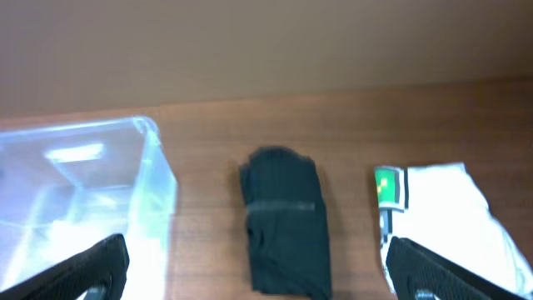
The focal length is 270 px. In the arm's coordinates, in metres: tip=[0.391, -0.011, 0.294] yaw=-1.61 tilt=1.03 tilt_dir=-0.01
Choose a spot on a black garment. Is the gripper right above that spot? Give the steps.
Black garment: at (280, 183)
Spot straight below the gripper: below the picture
Gap right in the picture ≈ 0.009 m
Gap up in the picture ≈ 0.156 m
Picture right, in the arm's axes = (cos(yaw), sin(yaw)) = (cos(-1.61), sin(-1.61)) = (-0.039, -0.999)
Picture up, in the arm's axes = (-sin(yaw), cos(yaw)) = (0.999, -0.039)
Move = gap right × picture right + gap up × picture up = 0.009 × (-0.039, -0.999) + 0.156 × (0.999, -0.039) = (0.155, -0.015) m
New position = tip + move = (0.391, -0.011) + (0.155, -0.015) = (0.546, -0.026) m
Length of the move = √(0.155² + (-0.015)²) = 0.156 m
Lined up (within 0.02 m)? 0.156 ≥ 0.02, so no
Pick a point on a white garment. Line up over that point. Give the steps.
White garment: at (465, 236)
Spot straight below the gripper: below the picture
Gap right in the picture ≈ 0.250 m
Gap up in the picture ≈ 0.082 m
Picture right, in the arm's axes = (cos(yaw), sin(yaw)) = (cos(-1.61), sin(-1.61)) = (-0.039, -0.999)
Picture up, in the arm's axes = (-sin(yaw), cos(yaw)) = (0.999, -0.039)
Move = gap right × picture right + gap up × picture up = 0.250 × (-0.039, -0.999) + 0.082 × (0.999, -0.039) = (0.072, -0.253) m
New position = tip + move = (0.391, -0.011) + (0.072, -0.253) = (0.463, -0.264) m
Length of the move = √(0.072² + (-0.253)²) = 0.263 m
Lined up before the move (within 0.02 m)? 0.263 ≥ 0.02, so no
